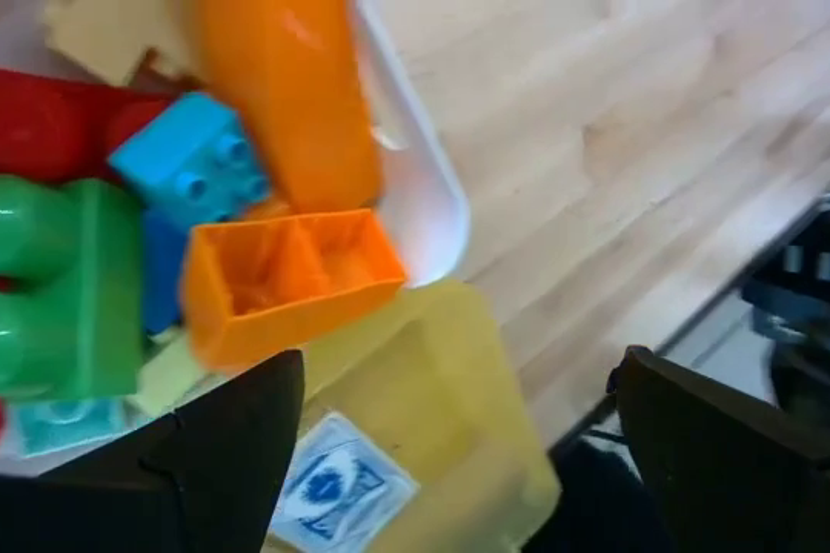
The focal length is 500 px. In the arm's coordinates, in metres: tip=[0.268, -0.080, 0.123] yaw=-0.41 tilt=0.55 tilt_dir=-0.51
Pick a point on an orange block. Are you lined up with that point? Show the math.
Orange block: pixel (289, 275)
Where the gripper would land: (346, 279)
Gap right in the image ≈ -0.013 m
Gap up in the image ≈ -0.003 m
Image right, in the arm's axes = (cos(yaw), sin(yaw)) = (cos(-0.41), sin(-0.41)) = (0.917, -0.399)
Image up, in the arm's axes = (-sin(yaw), cos(yaw)) = (0.399, 0.917)
Move = gap right × image right + gap up × image up = -0.013 × (0.917, -0.399) + (-0.003) × (0.399, 0.917) = (-0.013, 0.002) m
New position = tip + move = (0.268, -0.080) + (-0.013, 0.002) = (0.255, -0.078) m
Distance to move = √((-0.013)² + 0.002²) = 0.013 m
Lined up (within 0.02 m)? 0.013 < 0.02, so yes
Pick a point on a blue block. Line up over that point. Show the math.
Blue block: pixel (186, 160)
Where the gripper would land: (346, 279)
Gap right in the image ≈ -0.038 m
Gap up in the image ≈ 0.038 m
Image right, in the arm's axes = (cos(yaw), sin(yaw)) = (cos(-0.41), sin(-0.41)) = (0.917, -0.399)
Image up, in the arm's axes = (-sin(yaw), cos(yaw)) = (0.399, 0.917)
Move = gap right × image right + gap up × image up = -0.038 × (0.917, -0.399) + 0.038 × (0.399, 0.917) = (-0.020, 0.050) m
New position = tip + move = (0.268, -0.080) + (-0.020, 0.050) = (0.248, -0.030) m
Distance to move = √((-0.020)² + 0.050²) = 0.054 m
Already lined up (within 0.02 m)? 0.054 ≥ 0.02, so no
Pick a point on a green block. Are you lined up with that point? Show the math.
Green block: pixel (40, 343)
Where the gripper would land: (346, 279)
Gap right in the image ≈ -0.083 m
Gap up in the image ≈ -0.005 m
Image right, in the arm's axes = (cos(yaw), sin(yaw)) = (cos(-0.41), sin(-0.41)) = (0.917, -0.399)
Image up, in the arm's axes = (-sin(yaw), cos(yaw)) = (0.399, 0.917)
Move = gap right × image right + gap up × image up = -0.083 × (0.917, -0.399) + (-0.005) × (0.399, 0.917) = (-0.078, 0.029) m
New position = tip + move = (0.268, -0.080) + (-0.078, 0.029) = (0.190, -0.051) m
Distance to move = √((-0.078)² + 0.029²) = 0.083 m
Lined up (within 0.02 m)? 0.083 ≥ 0.02, so no
